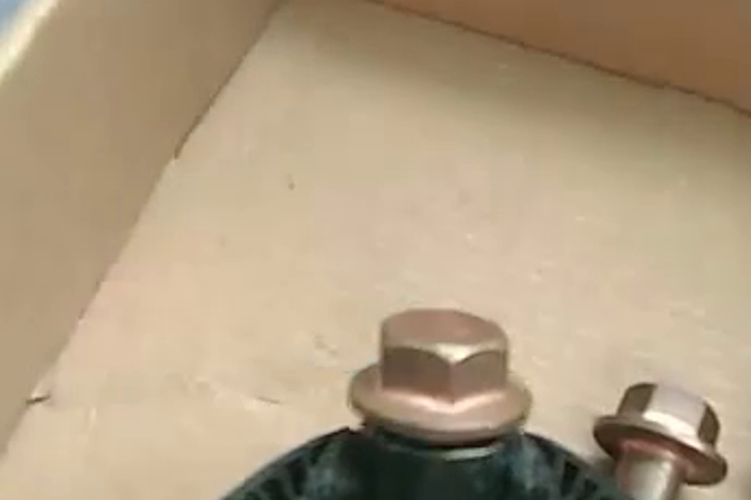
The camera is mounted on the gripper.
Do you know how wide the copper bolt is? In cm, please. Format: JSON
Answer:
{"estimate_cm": 1.8}
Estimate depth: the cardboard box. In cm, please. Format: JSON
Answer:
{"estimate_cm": 14.7}
